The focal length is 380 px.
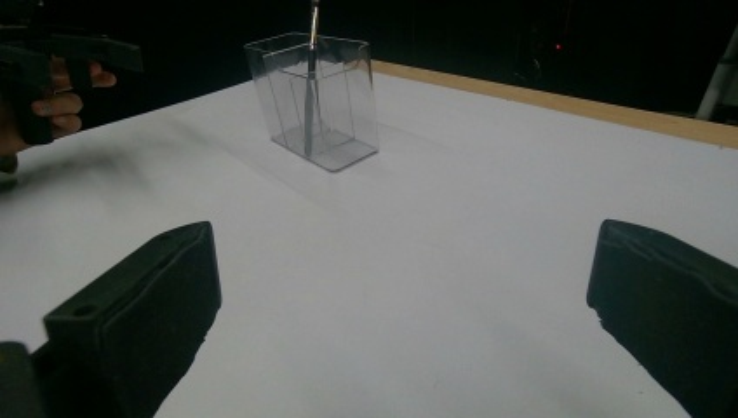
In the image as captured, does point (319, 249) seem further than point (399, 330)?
Yes

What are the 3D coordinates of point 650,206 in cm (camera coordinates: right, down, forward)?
(19.8, -0.2, 26.4)

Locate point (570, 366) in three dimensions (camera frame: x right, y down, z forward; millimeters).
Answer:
(95, 74, 176)

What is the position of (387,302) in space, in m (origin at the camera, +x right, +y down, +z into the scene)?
(0.011, 0.054, 0.220)

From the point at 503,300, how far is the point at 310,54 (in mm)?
287

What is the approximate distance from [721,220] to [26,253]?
50.4 cm

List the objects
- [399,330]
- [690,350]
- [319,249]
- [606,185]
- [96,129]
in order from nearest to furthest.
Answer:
[690,350] < [399,330] < [319,249] < [606,185] < [96,129]

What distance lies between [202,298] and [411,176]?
0.879 ft

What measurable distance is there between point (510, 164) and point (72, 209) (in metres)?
0.40

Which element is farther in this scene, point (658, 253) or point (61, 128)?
point (61, 128)

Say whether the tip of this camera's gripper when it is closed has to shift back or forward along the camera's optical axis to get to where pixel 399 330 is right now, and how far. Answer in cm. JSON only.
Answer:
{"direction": "forward", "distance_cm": 9.1}

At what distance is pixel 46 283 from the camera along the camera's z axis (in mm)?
265

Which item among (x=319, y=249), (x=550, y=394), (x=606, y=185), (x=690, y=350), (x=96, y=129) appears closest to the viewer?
(x=690, y=350)

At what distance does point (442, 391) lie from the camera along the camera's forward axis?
173mm

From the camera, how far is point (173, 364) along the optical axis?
6.8cm

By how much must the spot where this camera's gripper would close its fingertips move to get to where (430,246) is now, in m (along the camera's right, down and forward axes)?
(0.033, 0.019, 0.143)

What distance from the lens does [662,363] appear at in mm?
67

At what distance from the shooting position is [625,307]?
7.3 cm

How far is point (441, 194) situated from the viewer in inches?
12.03

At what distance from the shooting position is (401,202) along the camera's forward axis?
0.30m

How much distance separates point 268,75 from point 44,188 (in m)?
0.26

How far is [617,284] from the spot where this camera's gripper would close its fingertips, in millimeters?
56

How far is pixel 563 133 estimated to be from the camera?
1.206ft

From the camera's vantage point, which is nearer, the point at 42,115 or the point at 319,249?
the point at 319,249

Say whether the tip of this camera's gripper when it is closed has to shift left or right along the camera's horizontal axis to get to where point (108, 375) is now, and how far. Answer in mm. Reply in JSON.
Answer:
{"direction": "left", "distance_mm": 47}

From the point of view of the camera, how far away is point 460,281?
0.23m

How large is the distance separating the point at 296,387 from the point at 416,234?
129mm
